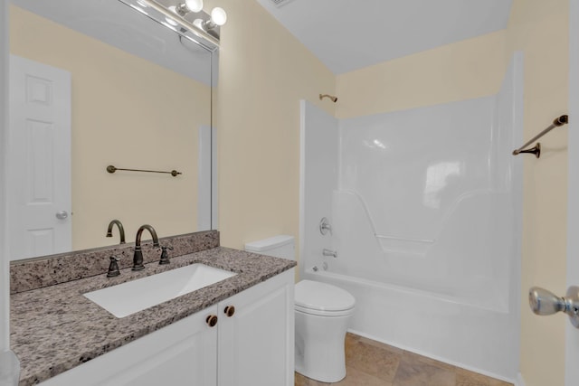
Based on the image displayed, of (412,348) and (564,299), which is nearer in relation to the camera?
(564,299)

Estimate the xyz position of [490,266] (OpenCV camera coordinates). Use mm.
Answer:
(1636, 596, 2102)

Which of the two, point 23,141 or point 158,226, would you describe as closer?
point 23,141

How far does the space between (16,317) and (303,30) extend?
92.6 inches

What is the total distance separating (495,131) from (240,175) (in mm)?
2132

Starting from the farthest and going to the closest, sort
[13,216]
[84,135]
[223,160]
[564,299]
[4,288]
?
1. [223,160]
2. [84,135]
3. [13,216]
4. [564,299]
5. [4,288]

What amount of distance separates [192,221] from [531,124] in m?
1.90

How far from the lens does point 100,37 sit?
105 cm

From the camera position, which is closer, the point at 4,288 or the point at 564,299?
the point at 4,288

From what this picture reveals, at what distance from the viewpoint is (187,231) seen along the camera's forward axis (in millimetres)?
1386

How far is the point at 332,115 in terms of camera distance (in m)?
2.84

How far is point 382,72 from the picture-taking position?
261 cm

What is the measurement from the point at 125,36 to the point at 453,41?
8.20ft

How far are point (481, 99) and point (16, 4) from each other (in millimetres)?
2868

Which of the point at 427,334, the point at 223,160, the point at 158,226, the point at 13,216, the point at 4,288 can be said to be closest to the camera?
the point at 4,288

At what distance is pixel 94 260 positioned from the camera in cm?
102

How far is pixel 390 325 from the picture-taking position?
78.8 inches

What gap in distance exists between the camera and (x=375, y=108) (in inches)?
105

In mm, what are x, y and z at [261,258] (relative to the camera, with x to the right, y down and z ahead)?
(-138, 330, 1293)

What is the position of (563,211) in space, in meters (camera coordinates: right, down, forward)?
(1.01, 0.07, 0.95)

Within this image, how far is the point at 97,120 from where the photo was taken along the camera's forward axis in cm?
104

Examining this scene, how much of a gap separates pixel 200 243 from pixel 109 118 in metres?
0.73

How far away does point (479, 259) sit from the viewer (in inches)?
84.9
